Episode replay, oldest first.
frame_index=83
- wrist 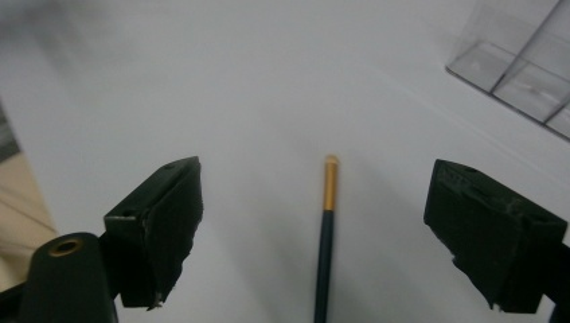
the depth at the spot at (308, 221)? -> Depth: 7.5 inches.
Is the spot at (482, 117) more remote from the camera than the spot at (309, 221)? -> yes
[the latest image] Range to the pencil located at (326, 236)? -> Around 7.1 inches.
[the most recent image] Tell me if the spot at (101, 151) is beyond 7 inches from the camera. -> yes
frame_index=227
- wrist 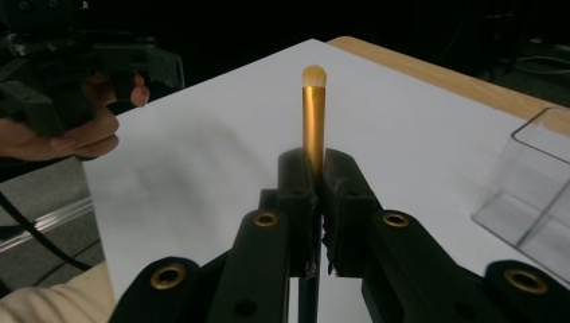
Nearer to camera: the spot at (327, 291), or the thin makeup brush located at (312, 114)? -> Closer: the thin makeup brush located at (312, 114)
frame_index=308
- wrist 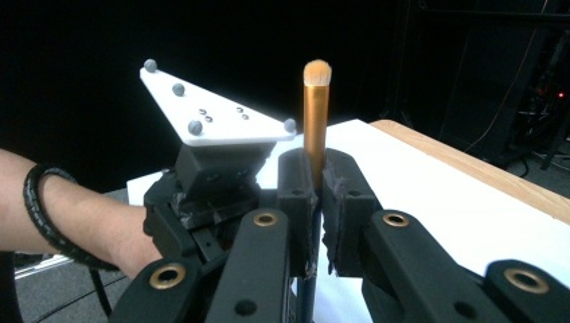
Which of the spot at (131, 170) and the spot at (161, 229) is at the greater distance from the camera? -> That's the spot at (131, 170).
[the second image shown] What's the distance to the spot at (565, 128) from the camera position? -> Somewhere near 9.1 inches.
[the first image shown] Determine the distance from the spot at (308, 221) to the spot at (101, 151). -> About 6.7 inches apart.
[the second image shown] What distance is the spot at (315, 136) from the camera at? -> About 3.4 inches from the camera.
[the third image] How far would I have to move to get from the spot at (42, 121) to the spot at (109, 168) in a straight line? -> About 9.7 inches.
